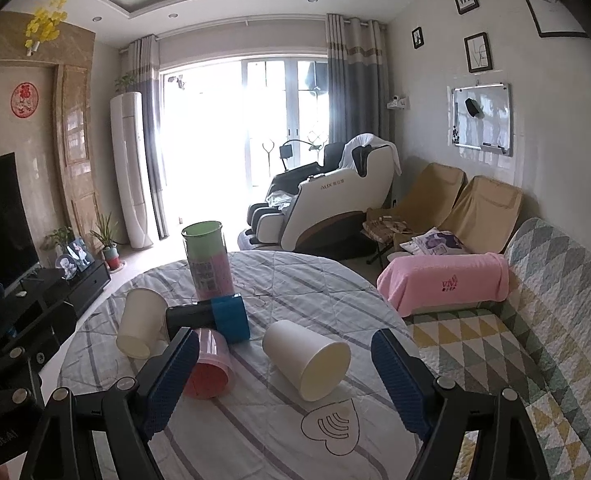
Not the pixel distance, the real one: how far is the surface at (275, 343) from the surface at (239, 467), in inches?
~5.7 inches

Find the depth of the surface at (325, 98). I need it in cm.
I'd say 263.9 centimetres.

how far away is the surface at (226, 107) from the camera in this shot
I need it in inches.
I'd estimate 108.3 inches.

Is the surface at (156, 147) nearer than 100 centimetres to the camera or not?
no

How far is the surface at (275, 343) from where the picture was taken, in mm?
Looks like 267 millimetres.

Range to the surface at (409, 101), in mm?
It's 2068 millimetres away.

